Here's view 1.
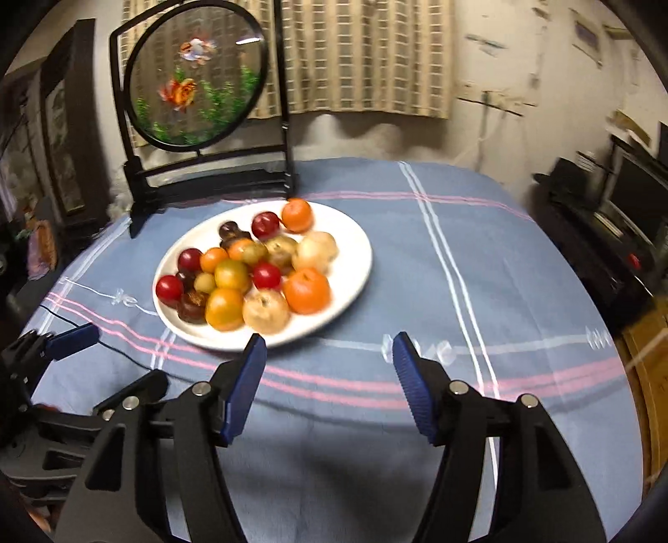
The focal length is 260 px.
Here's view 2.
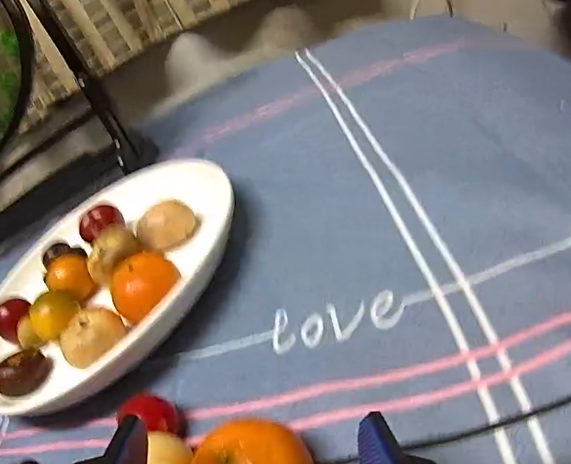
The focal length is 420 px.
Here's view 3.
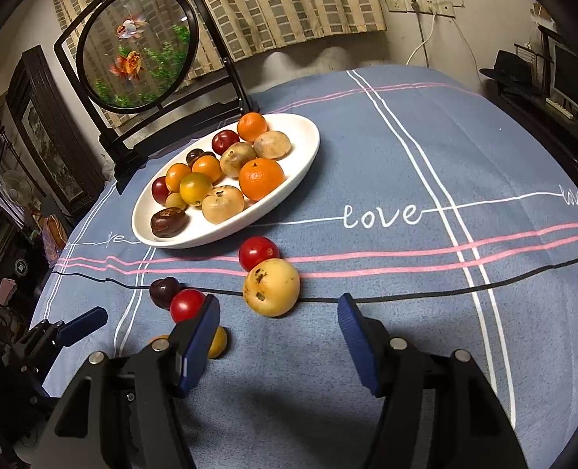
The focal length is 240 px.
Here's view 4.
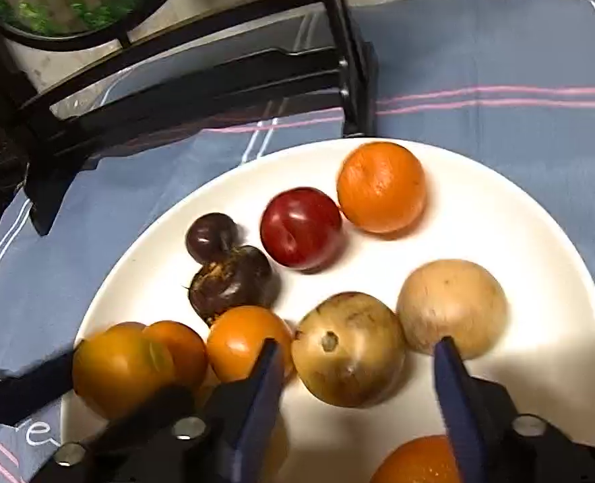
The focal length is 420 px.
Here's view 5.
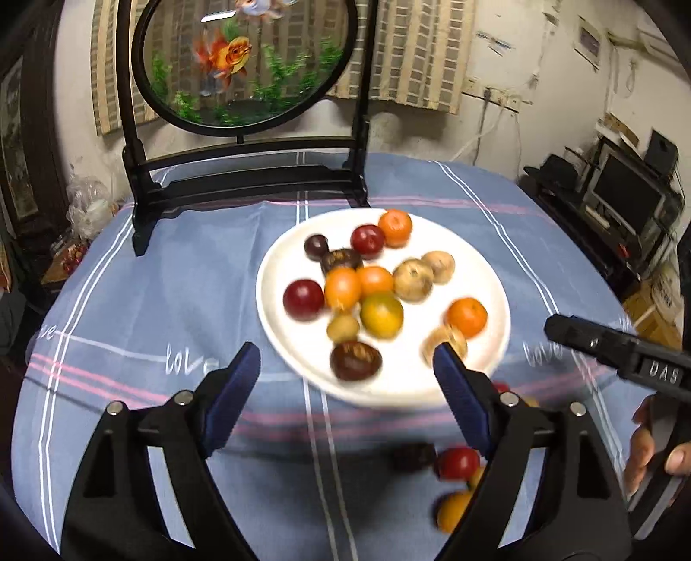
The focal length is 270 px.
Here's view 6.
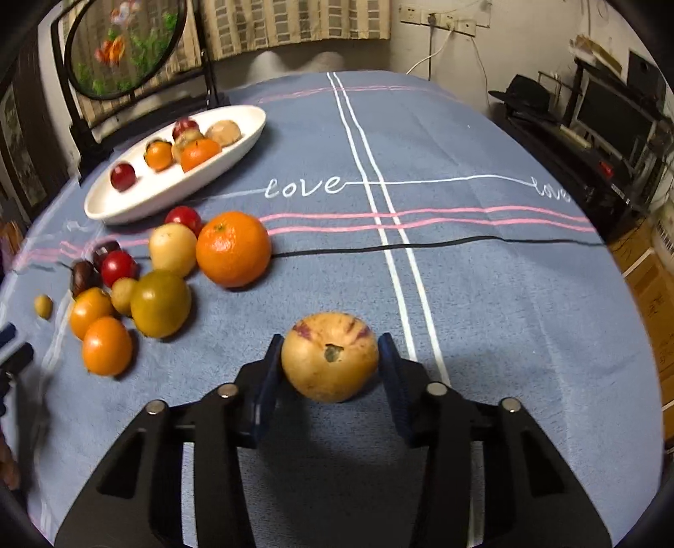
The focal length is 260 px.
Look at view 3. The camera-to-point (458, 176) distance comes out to 170 mm.
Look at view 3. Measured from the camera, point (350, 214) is 187 mm away.
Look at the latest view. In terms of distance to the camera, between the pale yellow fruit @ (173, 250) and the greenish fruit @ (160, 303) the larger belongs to the pale yellow fruit.
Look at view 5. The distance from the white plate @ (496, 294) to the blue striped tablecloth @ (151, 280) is 399 mm.
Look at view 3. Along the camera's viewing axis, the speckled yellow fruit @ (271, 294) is 134 mm out.
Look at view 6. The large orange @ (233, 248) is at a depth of 130 mm.
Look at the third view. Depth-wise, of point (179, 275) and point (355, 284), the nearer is point (355, 284).
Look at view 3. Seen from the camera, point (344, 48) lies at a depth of 730 mm.
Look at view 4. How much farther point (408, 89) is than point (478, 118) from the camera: 46 mm.
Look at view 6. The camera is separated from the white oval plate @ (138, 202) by 165 mm.
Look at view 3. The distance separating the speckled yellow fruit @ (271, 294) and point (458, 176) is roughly 193 mm.
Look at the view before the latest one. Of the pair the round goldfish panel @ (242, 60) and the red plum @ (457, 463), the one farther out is the round goldfish panel.
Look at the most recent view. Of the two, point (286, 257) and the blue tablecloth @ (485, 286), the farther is point (286, 257).
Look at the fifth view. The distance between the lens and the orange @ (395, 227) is 307 mm.
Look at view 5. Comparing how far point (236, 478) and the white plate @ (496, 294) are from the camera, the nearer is point (236, 478).
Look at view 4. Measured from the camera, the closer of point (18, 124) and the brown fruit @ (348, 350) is the brown fruit @ (348, 350).
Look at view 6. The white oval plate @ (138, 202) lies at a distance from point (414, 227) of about 219 mm.
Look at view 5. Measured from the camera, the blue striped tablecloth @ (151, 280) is 260 mm away.
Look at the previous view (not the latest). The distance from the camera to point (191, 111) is 257 mm.
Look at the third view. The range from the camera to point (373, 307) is 136 mm.
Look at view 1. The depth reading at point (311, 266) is 251 mm.
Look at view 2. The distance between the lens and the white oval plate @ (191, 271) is 217 mm.
